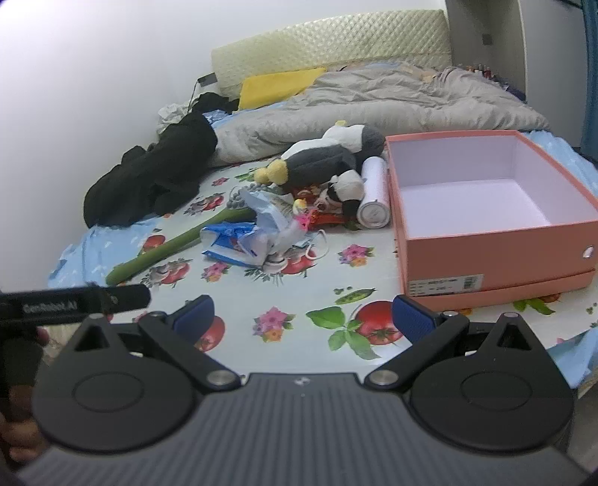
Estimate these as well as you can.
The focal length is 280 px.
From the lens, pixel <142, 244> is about 63.4 cm away.
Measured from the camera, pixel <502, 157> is 47.5 cm away.
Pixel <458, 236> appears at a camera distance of 24.6 cm.
